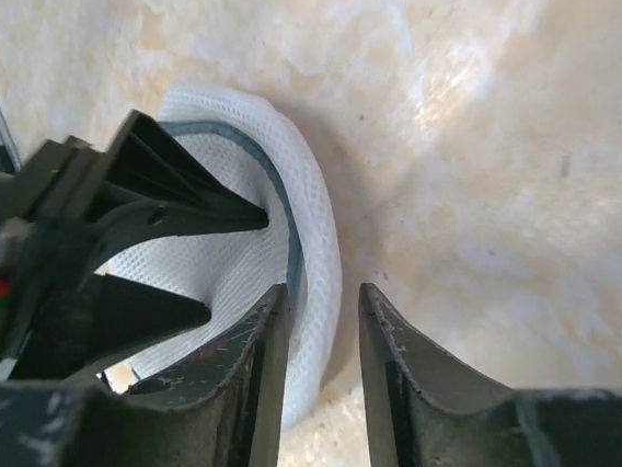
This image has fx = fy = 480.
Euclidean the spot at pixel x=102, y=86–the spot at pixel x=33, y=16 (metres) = 0.16
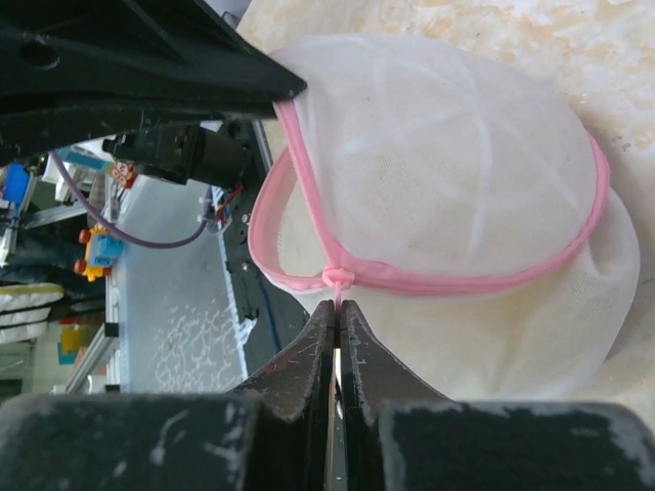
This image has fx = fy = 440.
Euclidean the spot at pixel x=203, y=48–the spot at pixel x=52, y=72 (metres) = 0.05
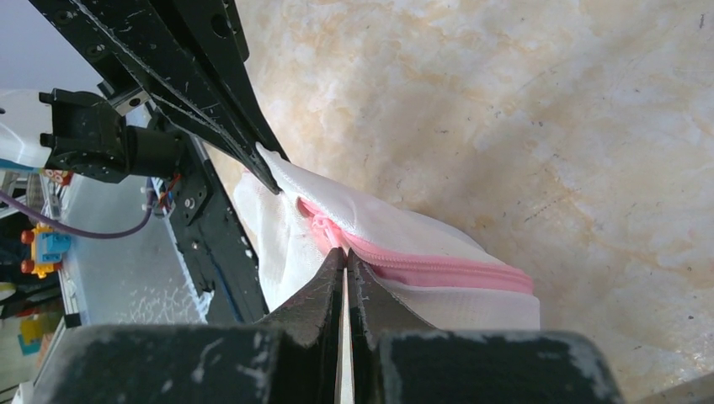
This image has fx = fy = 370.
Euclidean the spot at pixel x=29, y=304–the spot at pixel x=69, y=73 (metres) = 2.75
